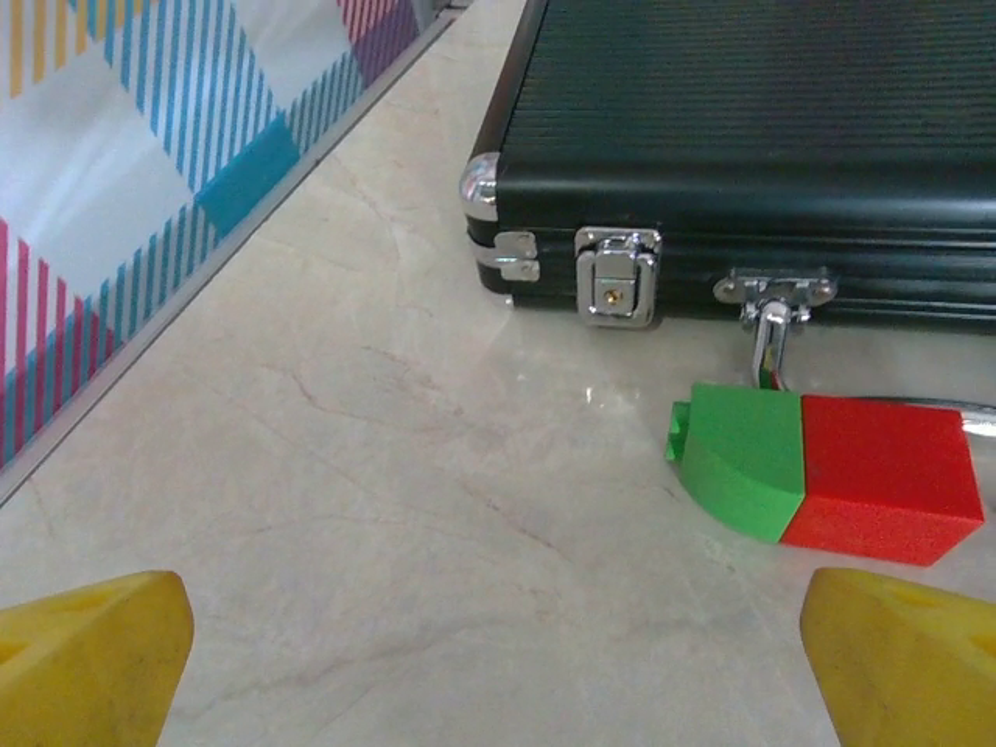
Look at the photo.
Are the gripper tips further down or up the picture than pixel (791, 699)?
Up
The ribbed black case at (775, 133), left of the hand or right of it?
Right
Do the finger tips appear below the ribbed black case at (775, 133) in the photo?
Yes
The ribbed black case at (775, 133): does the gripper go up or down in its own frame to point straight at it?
Up
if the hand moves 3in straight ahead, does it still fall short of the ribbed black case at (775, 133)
Yes
